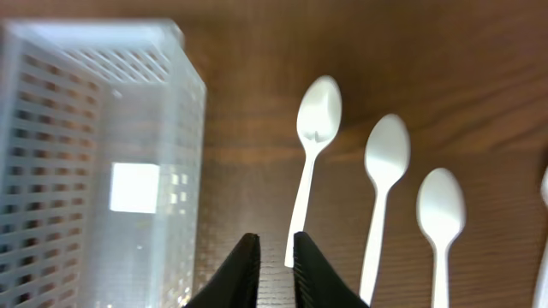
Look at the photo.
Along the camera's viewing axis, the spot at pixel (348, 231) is 246mm out.
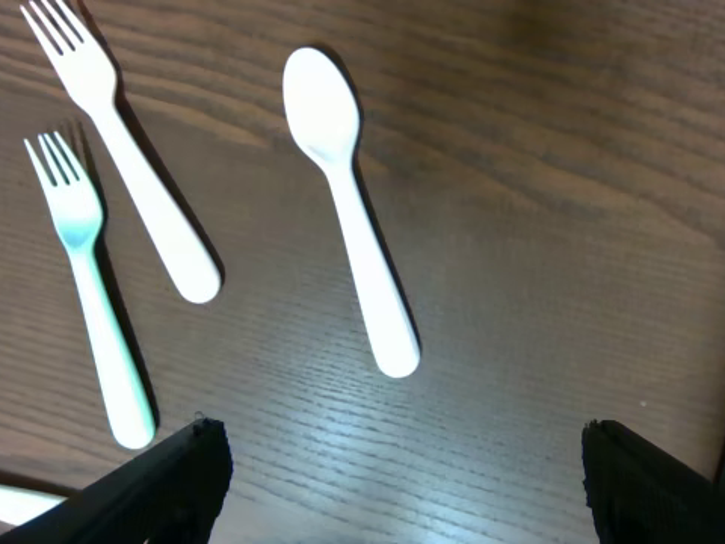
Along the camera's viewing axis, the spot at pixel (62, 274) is 263mm out.
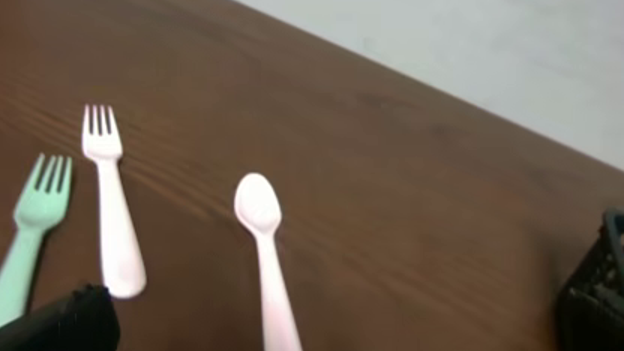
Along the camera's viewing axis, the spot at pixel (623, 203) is 539mm out.
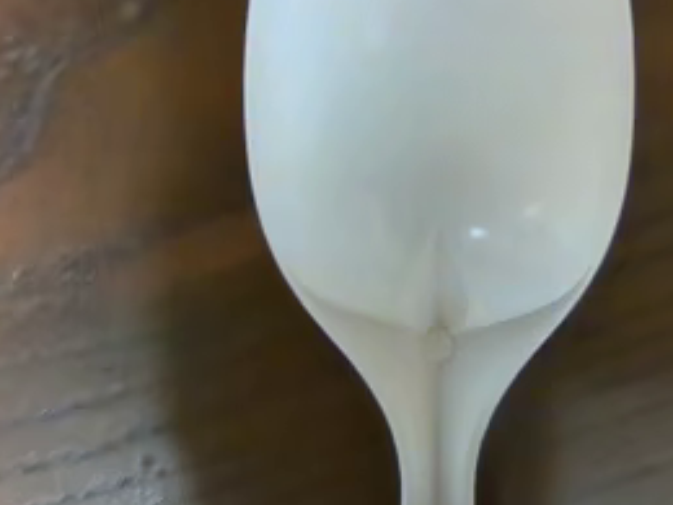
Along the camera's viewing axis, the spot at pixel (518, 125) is 82mm out.
